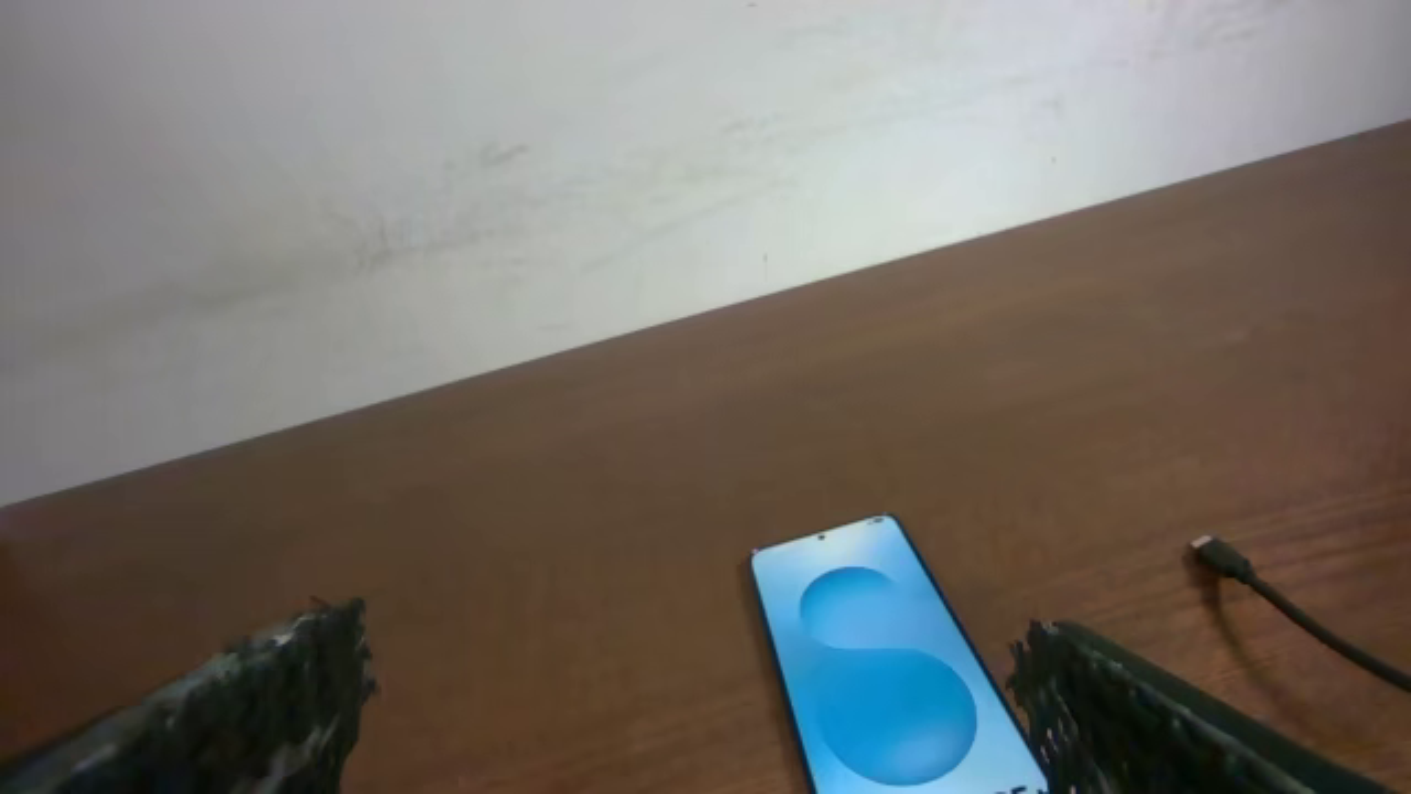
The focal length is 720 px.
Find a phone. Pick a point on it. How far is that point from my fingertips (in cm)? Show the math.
Where the fingertips would meet: at (699, 652), depth ≈ 9.5 cm
Phone: at (905, 717), depth ≈ 26.3 cm
Ahead = object depth - fingertip depth = 26.3 - 9.5 = 16.8 cm
Right of the fingertips ≈ 7.4 cm
Down from the fingertips ≈ 8.4 cm
Distance = sqrt(ahead^2 + right^2 + down^2) = sqrt(16.8^2 + 7.4^2 + 8.4^2) = 20.2 cm
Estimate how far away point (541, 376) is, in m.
0.60
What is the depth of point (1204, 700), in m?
0.07
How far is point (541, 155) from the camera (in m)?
0.56
